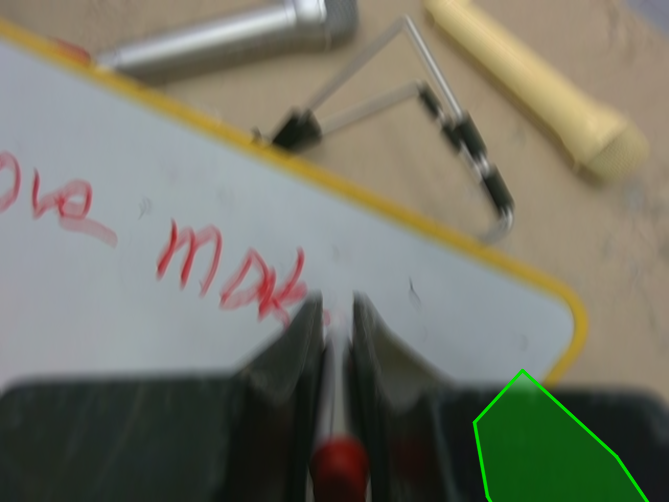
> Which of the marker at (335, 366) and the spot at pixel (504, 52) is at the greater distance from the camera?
the spot at pixel (504, 52)
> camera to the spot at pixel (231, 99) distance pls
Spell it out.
thirty-seven centimetres
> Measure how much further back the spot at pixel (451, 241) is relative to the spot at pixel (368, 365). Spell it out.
ten centimetres
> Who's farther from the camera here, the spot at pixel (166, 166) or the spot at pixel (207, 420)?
the spot at pixel (166, 166)
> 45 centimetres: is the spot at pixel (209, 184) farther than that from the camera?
no
